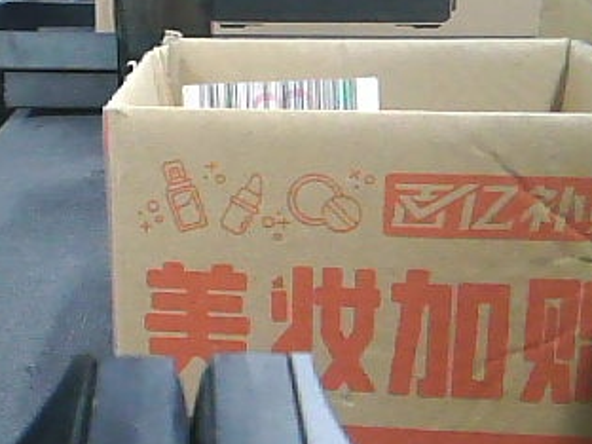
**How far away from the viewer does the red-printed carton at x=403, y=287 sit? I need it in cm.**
It's about 34.9 cm away.

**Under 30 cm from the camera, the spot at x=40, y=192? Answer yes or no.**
no

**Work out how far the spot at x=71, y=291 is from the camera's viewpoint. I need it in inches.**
Roughly 21.3 in.

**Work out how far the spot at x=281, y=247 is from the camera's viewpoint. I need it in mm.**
Roughly 345 mm.

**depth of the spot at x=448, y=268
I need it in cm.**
Close to 34.6 cm.

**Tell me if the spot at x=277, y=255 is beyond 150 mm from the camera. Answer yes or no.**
yes

